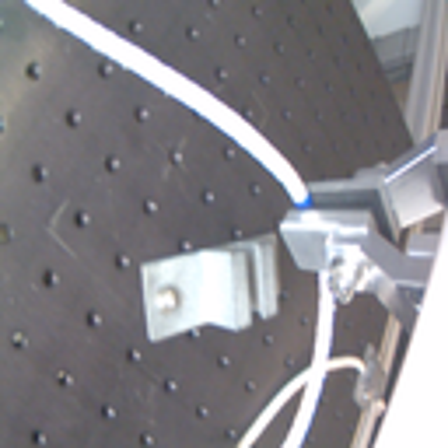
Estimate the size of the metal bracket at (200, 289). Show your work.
Real span ≈ 6.7 cm
Edge pixels: (146, 298), (278, 278)
Span in pixels = √((278 - 146)² + (298 - 278)²) = 134 px
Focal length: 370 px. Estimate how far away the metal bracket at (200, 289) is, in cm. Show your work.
Distance = focal length · real span / span in pixels = 370 · 6.7 / 134 = 18.5 cm
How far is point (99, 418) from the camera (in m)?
0.16
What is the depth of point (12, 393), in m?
0.14
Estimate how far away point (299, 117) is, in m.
0.25
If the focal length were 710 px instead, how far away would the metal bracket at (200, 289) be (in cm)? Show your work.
Distance = focal length · real span / span in pixels = 710 · 6.7 / 134 = 35.5 cm
